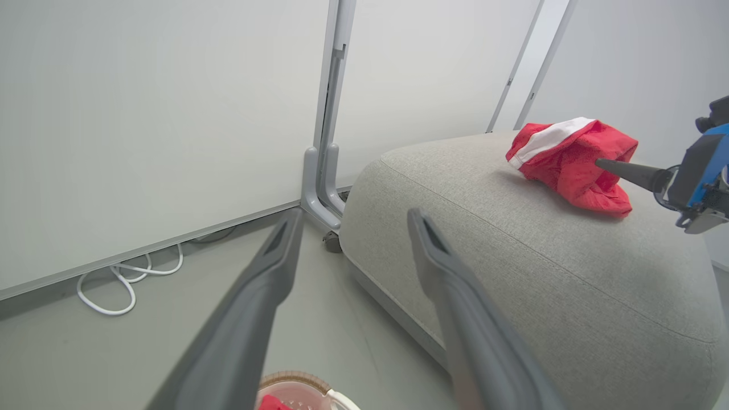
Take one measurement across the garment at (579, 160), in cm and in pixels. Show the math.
Real span ≈ 12.0 cm
Edge pixels: (561, 195), (601, 122)
Apparent span = √((601 − 561)² + (195 − 122)²) = 83 px
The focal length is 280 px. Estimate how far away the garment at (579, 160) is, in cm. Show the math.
Distance = focal length × real span ÷ apparent span = 280 × 12.0 ÷ 83 = 40.5 cm
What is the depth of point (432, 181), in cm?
45.9
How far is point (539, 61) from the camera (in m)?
1.235
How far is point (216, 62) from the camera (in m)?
0.502
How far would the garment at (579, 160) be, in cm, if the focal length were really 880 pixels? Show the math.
Distance = focal length × real span ÷ apparent span = 880 × 12.0 ÷ 83 = 127.2 cm
